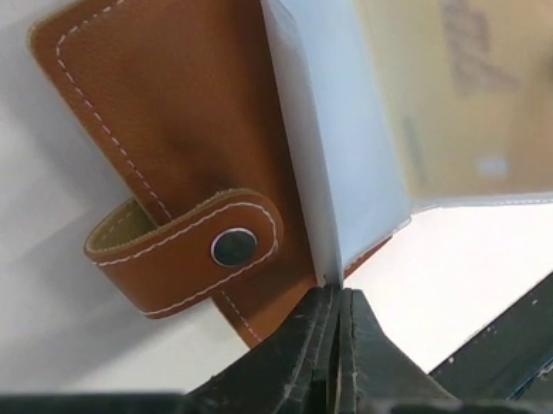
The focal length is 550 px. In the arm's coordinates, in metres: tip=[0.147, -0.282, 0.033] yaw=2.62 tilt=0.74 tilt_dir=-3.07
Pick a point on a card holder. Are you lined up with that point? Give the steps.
Card holder: pixel (169, 101)
Going straight down, the gripper lands at: (290, 258)
Offset right in the image: about -0.033 m
Offset up in the image: about 0.056 m
Image right, in the arm's axes = (cos(yaw), sin(yaw)) = (cos(2.62), sin(2.62)) = (-0.867, 0.498)
Image up, in the arm's axes = (-sin(yaw), cos(yaw)) = (-0.498, -0.867)
Move = offset right * image right + offset up * image up = -0.033 * (-0.867, 0.498) + 0.056 * (-0.498, -0.867) = (0.001, -0.065) m
New position = tip + move = (0.147, -0.282) + (0.001, -0.065) = (0.148, -0.347) m
Distance to move = sqrt(0.001^2 + (-0.065)^2) = 0.065 m
Lined up (within 0.02 m)? 0.065 >= 0.02, so no
